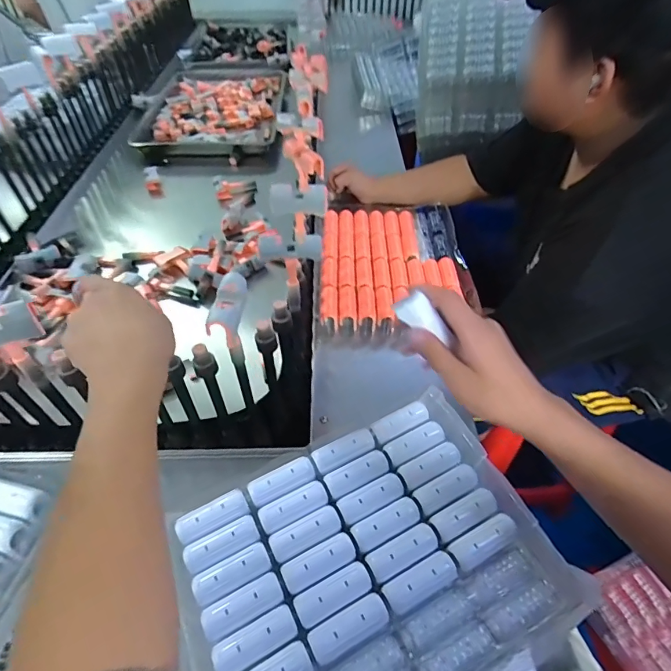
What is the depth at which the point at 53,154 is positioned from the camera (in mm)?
1032

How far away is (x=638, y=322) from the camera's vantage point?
718 mm

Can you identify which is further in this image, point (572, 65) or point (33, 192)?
point (33, 192)

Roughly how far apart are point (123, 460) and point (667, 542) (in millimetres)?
430

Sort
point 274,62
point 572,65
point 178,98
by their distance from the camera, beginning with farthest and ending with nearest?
1. point 274,62
2. point 178,98
3. point 572,65

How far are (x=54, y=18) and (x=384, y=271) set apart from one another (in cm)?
220.9

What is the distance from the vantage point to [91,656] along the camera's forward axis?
0.23 meters

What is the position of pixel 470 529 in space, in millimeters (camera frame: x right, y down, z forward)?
(143, 205, 454)

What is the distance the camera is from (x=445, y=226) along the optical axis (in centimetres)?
89.1

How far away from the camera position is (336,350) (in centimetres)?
71.8

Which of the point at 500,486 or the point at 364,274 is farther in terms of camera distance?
the point at 364,274

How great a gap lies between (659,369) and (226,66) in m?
1.78

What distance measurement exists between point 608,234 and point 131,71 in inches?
63.65

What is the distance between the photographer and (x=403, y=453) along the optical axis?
51.1cm

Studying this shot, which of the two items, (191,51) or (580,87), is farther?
(191,51)

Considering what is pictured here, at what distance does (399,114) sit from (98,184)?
957mm

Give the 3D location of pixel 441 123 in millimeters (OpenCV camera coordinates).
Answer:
(275, -551, 1120)

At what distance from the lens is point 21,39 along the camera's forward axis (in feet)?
4.39

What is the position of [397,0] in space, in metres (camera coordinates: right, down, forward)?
(0.315, -1.698, 2.179)

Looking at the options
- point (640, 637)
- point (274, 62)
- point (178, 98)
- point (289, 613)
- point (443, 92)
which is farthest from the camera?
point (274, 62)

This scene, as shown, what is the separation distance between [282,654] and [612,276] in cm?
67.6

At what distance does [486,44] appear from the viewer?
1.02 meters

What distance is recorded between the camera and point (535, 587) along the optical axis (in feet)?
1.39
